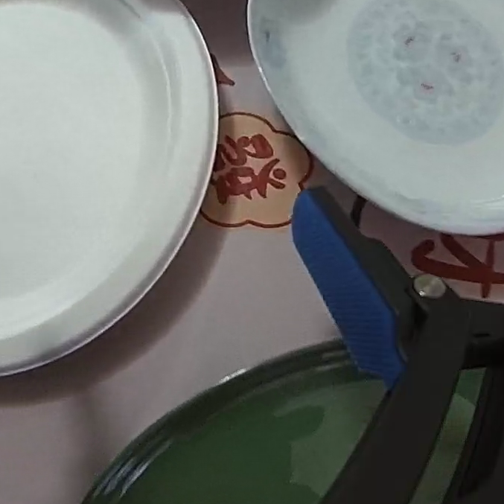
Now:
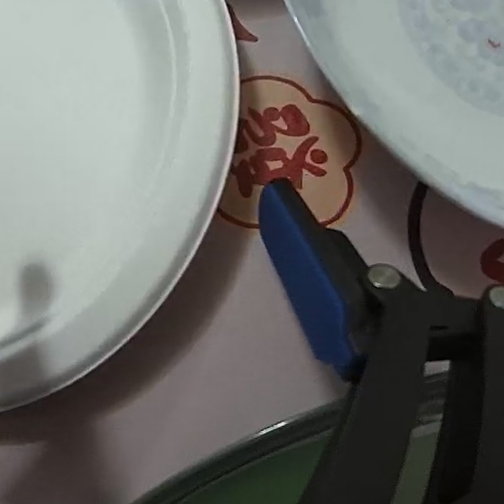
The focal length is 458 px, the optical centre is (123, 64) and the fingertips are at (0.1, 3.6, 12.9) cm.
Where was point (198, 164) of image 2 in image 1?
[185, 182]
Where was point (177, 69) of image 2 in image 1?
[172, 108]
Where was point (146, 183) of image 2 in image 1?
[144, 194]
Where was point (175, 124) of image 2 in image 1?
[169, 149]
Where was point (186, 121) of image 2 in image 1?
[177, 147]
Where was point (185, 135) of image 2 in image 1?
[176, 157]
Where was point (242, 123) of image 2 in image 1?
[220, 148]
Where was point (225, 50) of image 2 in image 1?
[208, 93]
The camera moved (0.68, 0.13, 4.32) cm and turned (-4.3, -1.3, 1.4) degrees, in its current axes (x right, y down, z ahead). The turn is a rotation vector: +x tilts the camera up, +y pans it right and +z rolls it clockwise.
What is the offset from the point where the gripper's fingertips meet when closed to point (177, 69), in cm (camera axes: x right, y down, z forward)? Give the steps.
Match in image 1: (172, 108)
Lens distortion: small
With the camera's turn undone = (172, 108) rotated by (4.3, 1.3, -1.4) degrees = (183, 72)
Shift in x = 183 - 177 = 6 px, too small to triangulate
Depth: about 14.4 cm
Right of the camera = (x - centre x) * depth / focal length = (177 - 123) * 14.4 / 458 = 1.7 cm
Down from the camera = (y - centre y) * depth / focal length = (69 - 64) * 14.4 / 458 = 0.2 cm
Offset = (right, down, depth) - fingertips = (1.7, 0.2, 14.4) - (0.1, 3.6, 12.9) = (1.6, -3.4, 1.5) cm
Between the fingers? no
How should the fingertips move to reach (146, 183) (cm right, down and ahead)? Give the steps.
Match in image 1: (144, 194)
Lens distortion: too large to triangulate
Depth: about 13.6 cm
Right of the camera = (x - centre x) * depth / focal length = (146 - 123) * 13.6 / 458 = 0.7 cm
Down from the camera = (y - centre y) * depth / focal length = (183 - 64) * 13.6 / 458 = 3.5 cm
Offset = (right, down, depth) - fingertips = (0.7, 3.5, 13.6) - (0.1, 3.6, 12.9) = (0.6, -0.1, 0.7) cm
Between the fingers? maybe
